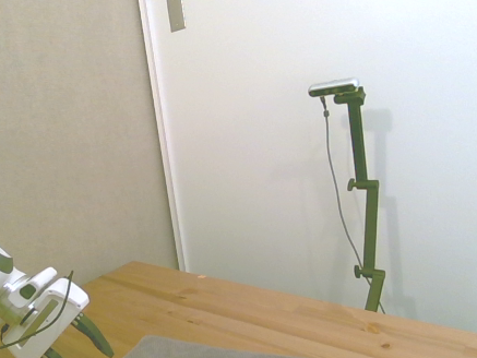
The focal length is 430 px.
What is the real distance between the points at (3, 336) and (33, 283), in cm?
17.0
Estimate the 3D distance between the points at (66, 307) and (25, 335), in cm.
11.6
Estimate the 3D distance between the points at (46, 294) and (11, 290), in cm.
6.5
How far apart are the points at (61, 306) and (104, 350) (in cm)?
11.5
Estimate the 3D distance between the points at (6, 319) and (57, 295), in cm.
10.8
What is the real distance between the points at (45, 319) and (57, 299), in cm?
5.2
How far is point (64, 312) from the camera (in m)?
0.782
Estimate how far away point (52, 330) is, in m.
0.799
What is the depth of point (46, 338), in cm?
80.7
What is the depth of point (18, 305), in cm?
77.2
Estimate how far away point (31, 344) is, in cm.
81.8
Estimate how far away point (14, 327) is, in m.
0.816
